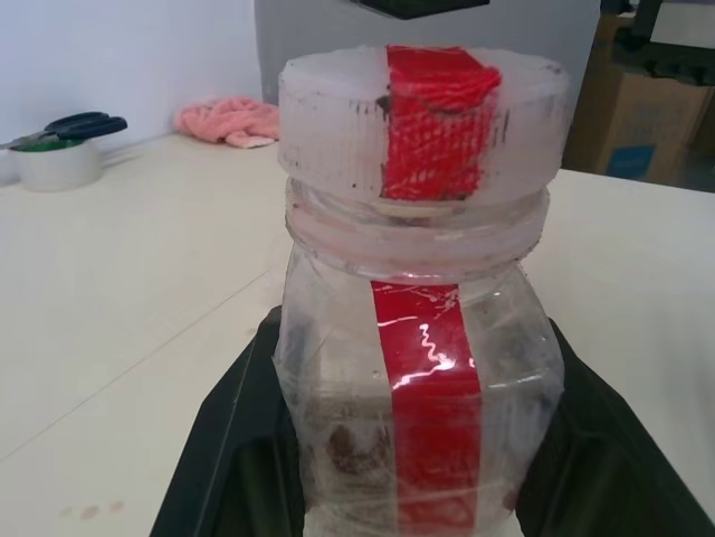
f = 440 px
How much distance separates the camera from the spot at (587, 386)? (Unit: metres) 0.066 m
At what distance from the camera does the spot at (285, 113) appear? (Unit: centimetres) 6.3 cm
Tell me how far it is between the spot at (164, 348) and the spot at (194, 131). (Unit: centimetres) 54.2 cm
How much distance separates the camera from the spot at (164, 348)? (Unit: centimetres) 28.2 cm
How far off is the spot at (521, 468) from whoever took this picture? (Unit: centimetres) 6.5 cm
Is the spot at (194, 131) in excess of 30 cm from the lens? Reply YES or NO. YES
